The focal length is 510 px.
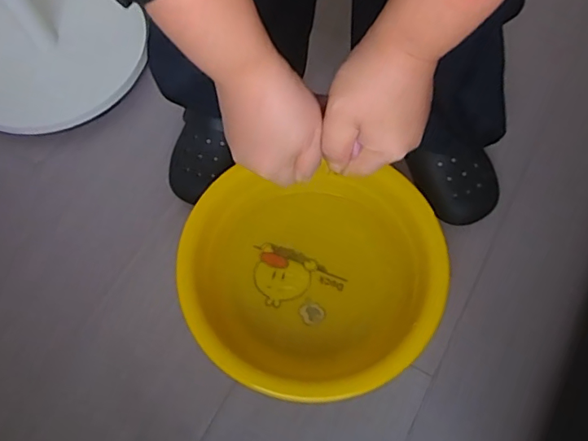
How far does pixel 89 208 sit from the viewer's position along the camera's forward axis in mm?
680

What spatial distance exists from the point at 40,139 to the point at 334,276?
45.7 centimetres

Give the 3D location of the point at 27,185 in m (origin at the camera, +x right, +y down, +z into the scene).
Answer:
(-0.366, -0.049, 0.697)

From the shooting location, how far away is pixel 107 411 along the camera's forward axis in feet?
1.925

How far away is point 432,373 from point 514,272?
0.163 m

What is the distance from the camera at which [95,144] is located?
2.334 ft

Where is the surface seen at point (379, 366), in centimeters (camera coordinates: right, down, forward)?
(8.4, 14.5, 50.4)

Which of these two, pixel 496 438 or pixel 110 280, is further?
pixel 110 280

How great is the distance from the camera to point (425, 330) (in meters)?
0.514

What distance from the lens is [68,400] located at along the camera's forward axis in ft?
1.946

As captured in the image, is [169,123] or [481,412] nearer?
[481,412]

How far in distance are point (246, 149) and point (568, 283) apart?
48.2 centimetres

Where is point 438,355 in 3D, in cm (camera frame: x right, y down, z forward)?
(17.2, 16.1, 60.5)

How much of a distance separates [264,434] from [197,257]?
0.711ft

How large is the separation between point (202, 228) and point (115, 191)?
0.185 m

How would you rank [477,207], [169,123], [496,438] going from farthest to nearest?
[169,123] > [477,207] > [496,438]

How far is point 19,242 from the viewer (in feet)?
2.191

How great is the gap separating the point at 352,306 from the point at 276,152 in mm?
324

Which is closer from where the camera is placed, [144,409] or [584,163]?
[144,409]

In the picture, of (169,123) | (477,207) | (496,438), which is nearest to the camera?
(496,438)

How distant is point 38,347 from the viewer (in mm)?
618

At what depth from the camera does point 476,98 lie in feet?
1.984

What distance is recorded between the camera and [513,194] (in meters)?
0.673
